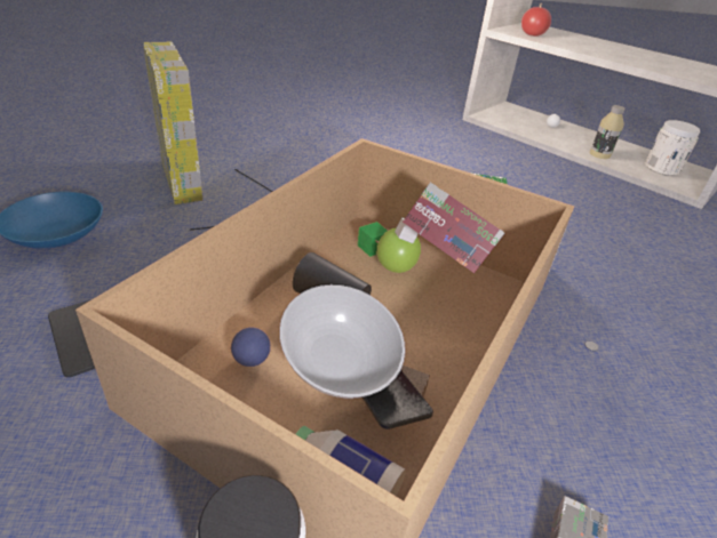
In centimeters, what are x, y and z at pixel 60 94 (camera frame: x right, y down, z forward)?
(-87.5, -51.2, 145.9)

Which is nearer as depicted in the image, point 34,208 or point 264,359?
point 264,359

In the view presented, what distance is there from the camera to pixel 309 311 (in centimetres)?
65.8

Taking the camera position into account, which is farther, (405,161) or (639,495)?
(405,161)

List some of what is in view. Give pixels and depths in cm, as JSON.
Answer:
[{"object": "block", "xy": [371, 238], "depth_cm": 91.8}, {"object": "bowl", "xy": [49, 219], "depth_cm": 94.5}, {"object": "ball", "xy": [251, 346], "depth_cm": 67.6}]

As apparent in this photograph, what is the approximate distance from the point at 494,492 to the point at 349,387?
20.8cm

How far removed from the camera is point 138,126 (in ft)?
4.352

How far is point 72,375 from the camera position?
0.670 m

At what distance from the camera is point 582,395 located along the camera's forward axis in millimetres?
723

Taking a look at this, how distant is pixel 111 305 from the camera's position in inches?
22.22

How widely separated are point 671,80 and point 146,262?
1.192m

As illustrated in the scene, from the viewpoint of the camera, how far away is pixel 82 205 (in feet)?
3.154

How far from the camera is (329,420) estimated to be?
2.134 ft

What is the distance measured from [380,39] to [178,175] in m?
1.626

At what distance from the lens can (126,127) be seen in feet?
4.313

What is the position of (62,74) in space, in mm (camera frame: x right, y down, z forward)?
(-947, -621, 1590)

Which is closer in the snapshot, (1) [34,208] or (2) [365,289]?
(2) [365,289]

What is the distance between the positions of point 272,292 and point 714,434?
0.666m
